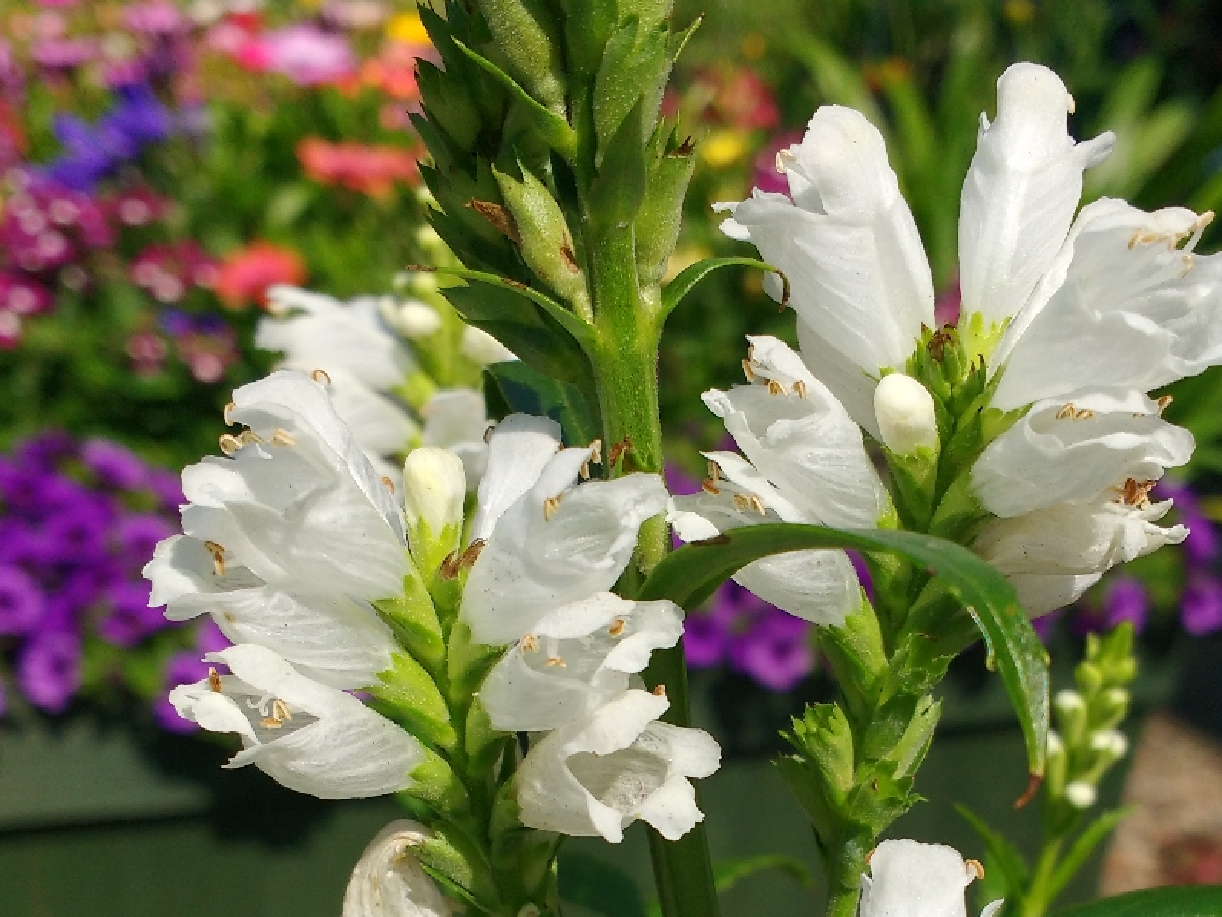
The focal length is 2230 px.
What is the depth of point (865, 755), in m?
0.179
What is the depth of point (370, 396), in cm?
22.4
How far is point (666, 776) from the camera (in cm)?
17.1
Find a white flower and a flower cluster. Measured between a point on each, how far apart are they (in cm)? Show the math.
White flower: pixel (842, 253), depth: about 17.3 cm
Flower cluster: pixel (1008, 336), depth: about 17.7 cm
Offset across the image: about 1.5 cm
Depth offset = 17.7 - 17.3 = 0.4 cm
Straight-line distance = sqrt(offset across the image^2 + depth offset^2) = sqrt(1.5^2 + 0.4^2) = 1.6 cm
